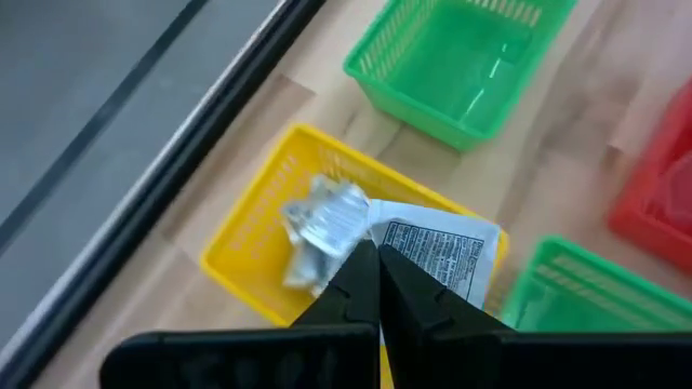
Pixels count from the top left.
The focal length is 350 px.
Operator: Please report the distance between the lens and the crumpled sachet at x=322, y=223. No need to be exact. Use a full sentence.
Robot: From the lens, the crumpled sachet at x=322, y=223 is about 231 mm away.
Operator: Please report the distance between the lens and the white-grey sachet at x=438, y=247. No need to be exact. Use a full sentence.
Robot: From the lens, the white-grey sachet at x=438, y=247 is about 117 mm away.
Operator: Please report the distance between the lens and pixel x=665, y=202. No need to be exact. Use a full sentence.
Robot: From the lens, pixel x=665, y=202 is about 238 mm away.
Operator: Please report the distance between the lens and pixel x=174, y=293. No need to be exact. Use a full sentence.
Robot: From the lens, pixel x=174, y=293 is about 273 mm away.
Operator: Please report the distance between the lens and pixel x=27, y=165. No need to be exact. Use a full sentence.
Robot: From the lens, pixel x=27, y=165 is about 990 mm away.
